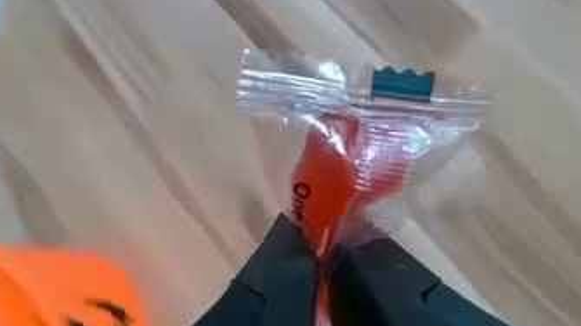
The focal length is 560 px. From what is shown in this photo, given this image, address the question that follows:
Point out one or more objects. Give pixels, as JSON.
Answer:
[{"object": "clear crinkled wrapper", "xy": [354, 139]}]

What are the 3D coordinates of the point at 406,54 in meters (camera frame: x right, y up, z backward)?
(0.058, 0.055, -0.282)

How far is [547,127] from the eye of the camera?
0.254m

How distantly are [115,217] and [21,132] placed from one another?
10.8 cm

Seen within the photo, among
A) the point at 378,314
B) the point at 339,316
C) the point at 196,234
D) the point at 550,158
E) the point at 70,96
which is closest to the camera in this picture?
the point at 378,314

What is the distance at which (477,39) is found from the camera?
268 mm

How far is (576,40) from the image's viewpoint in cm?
25.0

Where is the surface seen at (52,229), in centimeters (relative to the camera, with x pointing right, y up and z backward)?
(-16.2, -4.5, -38.0)

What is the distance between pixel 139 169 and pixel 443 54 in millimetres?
194

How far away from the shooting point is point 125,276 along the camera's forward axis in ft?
1.151

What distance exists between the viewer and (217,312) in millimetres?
67

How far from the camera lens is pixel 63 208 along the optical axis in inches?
14.83

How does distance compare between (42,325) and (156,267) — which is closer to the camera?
(42,325)

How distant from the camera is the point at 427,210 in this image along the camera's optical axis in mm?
275

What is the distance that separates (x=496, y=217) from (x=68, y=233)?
269mm

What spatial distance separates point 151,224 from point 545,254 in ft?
0.716

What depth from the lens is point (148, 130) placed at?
0.349m

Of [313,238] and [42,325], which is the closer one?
[313,238]
